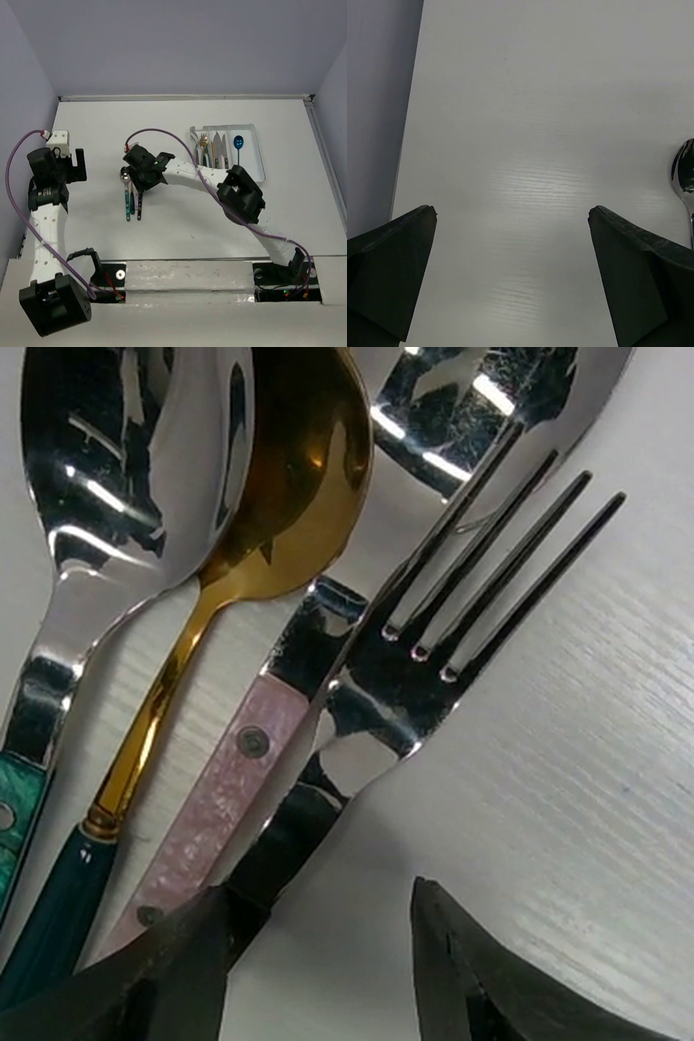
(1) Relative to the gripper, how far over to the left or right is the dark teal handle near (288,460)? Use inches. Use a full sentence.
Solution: The sideways correction needed to align the end effector with the dark teal handle near (288,460) is 0.2 in left.
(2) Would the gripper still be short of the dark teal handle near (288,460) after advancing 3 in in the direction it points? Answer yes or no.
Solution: no
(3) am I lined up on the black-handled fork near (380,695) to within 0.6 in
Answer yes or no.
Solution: no
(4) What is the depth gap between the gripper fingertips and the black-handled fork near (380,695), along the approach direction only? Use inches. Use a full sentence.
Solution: The forward offset of the black-handled fork near (380,695) from the gripper's fingertips along the gripper's axis is 1.0 in.
